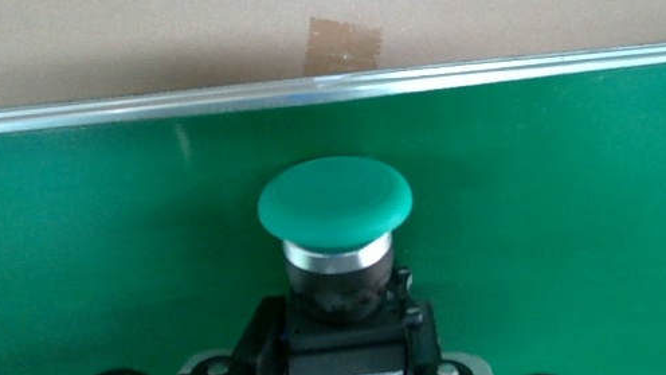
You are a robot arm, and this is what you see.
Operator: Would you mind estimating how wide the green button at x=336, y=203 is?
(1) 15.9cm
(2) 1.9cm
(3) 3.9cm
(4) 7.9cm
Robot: (3)
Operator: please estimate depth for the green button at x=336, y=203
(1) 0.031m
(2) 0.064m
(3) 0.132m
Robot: (3)
